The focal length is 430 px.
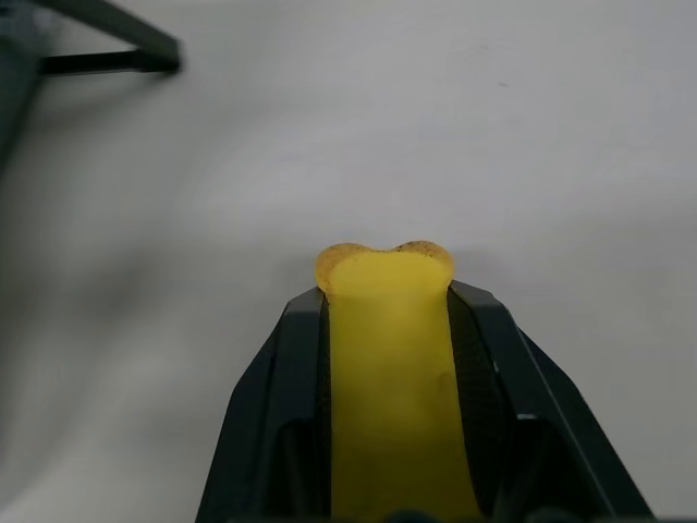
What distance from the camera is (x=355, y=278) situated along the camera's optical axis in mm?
98

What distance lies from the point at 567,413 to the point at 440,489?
2.7cm

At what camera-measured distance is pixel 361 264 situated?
9.9cm

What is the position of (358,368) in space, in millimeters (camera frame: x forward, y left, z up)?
(87, -3, -22)

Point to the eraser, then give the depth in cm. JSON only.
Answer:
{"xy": [386, 381], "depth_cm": 8.6}

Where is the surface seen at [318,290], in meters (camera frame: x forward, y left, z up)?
(0.097, 0.005, -0.007)

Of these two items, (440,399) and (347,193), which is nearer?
(440,399)

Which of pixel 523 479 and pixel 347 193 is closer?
pixel 523 479

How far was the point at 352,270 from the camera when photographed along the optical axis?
0.098 metres

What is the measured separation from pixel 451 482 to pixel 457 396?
1.6cm

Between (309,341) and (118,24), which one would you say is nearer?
(309,341)

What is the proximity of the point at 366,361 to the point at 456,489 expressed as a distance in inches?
1.11

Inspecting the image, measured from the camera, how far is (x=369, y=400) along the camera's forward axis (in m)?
0.084

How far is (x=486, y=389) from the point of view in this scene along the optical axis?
0.068 m

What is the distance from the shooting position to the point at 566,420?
2.38 inches

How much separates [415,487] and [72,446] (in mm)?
73

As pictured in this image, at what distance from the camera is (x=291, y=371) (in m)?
0.067

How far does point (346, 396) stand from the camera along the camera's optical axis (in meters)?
0.084
